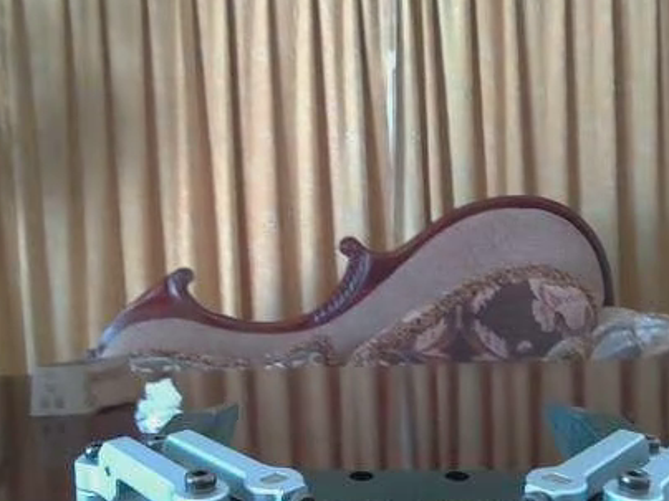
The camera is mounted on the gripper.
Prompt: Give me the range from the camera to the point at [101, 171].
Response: Approximately 269.6 cm.

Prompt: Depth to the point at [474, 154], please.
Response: Approximately 256.5 cm.

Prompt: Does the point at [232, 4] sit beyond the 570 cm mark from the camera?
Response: No.

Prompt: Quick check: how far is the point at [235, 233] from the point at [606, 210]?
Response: Approximately 146.6 cm.

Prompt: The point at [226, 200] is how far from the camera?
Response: Approximately 263.3 cm.

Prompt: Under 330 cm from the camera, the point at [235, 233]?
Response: Yes.

